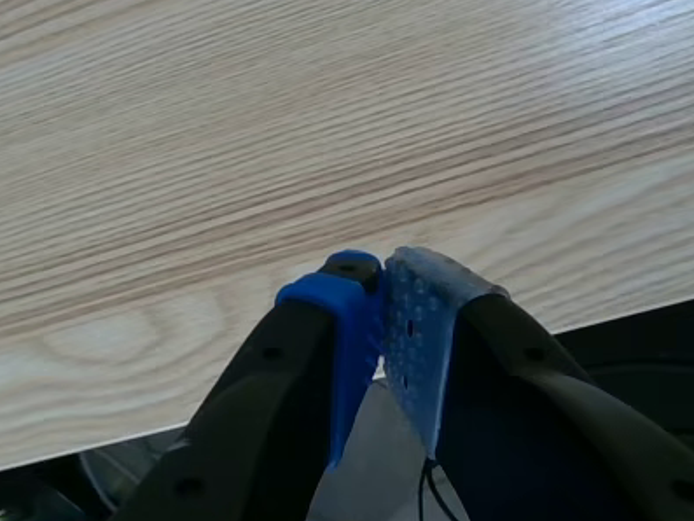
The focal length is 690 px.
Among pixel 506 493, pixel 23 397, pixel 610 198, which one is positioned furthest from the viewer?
pixel 23 397

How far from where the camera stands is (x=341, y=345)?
10.2 centimetres

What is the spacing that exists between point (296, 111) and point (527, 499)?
0.427 feet

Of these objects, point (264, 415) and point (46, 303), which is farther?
point (46, 303)

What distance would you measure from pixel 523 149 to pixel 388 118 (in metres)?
0.036

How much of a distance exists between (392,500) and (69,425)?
68.9cm

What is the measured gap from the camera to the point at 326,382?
98 mm

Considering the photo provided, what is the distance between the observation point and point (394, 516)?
81.9 centimetres

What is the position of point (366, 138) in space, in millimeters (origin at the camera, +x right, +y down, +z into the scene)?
(5, -32, 183)

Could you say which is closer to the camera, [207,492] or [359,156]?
[207,492]

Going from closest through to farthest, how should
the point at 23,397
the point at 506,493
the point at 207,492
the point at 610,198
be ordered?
the point at 207,492, the point at 506,493, the point at 610,198, the point at 23,397

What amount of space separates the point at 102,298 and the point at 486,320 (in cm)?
13.2

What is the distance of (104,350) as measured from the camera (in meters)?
0.190

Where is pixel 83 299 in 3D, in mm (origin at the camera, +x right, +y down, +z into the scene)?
(-75, 11, 193)

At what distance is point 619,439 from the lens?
7.0 centimetres

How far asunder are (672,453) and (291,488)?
0.044 metres

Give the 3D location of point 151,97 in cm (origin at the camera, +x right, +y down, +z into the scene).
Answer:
(-5.6, -4.7, 19.6)

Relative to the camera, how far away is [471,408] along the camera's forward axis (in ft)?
0.308

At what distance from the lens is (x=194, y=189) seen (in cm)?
19.0

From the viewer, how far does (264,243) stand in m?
0.185

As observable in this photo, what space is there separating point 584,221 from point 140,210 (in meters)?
0.119

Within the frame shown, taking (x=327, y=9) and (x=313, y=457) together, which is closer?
(x=313, y=457)

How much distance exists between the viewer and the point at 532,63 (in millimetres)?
177
